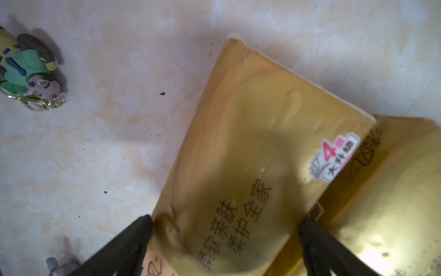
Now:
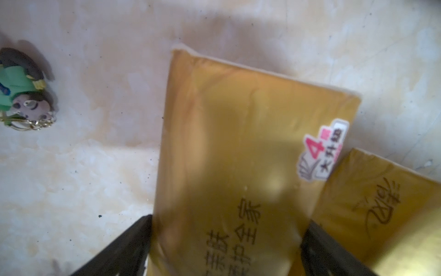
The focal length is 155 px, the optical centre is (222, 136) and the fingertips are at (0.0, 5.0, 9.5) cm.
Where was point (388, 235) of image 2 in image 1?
[368, 176]
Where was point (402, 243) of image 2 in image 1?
[380, 180]
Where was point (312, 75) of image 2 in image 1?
[299, 45]
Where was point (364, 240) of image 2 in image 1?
[348, 185]
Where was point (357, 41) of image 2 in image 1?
[342, 8]
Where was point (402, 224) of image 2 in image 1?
[381, 163]
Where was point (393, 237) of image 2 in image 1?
[372, 176]
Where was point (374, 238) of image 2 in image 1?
[355, 182]
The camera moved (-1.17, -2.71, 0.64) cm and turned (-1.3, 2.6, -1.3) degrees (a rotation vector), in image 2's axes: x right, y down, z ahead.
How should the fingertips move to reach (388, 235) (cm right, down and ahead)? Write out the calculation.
Same point in image 1: (368, 176)
Lens distortion: small
With the camera's turn undone = (368, 176) rotated by (1.3, -2.6, 1.3) degrees = (354, 174)
Disparity in y = 174 − 235 = -61 px
Pixels from centre = 174 − 136 = 38 px
Depth = (focal length × move down − pixels from centre × move ahead) ÷ disparity = (155 × (-2.71) − 38 × 0.64) ÷ (-61) = (-420.05 − 24.32) ÷ (-61) = -444.37 ÷ (-61) = 7.3 cm
Right of the camera ≈ 7.9 cm
Down from the camera ≈ 4.4 cm
From the fingertips = (right, down, depth) − fingertips = (7.9, 4.4, 7.3) − (0.0, 5.0, 9.5) = (7.9, -0.6, -2.2) cm
If I closed now, would that point be between the fingertips? no
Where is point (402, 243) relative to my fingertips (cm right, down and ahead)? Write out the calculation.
Same point in image 1: (380, 180)
Lens distortion: small
With the camera's turn undone = (380, 180) rotated by (1.3, -2.6, 1.3) degrees = (364, 178)
Disparity in y = 178 − 243 = -65 px
Pixels from centre = 178 − 136 = 42 px
Depth = (focal length × move down − pixels from centre × move ahead) ÷ disparity = (155 × (-2.71) − 42 × 0.64) ÷ (-65) = (-420.05 − 26.88) ÷ (-65) = -446.93 ÷ (-65) = 6.9 cm
Right of the camera ≈ 8.0 cm
Down from the camera ≈ 4.5 cm
From the fingertips = (right, down, depth) − fingertips = (8.0, 4.5, 6.9) − (0.0, 5.0, 9.5) = (8.0, -0.5, -2.6) cm
If I closed now, would that point be between the fingertips? no
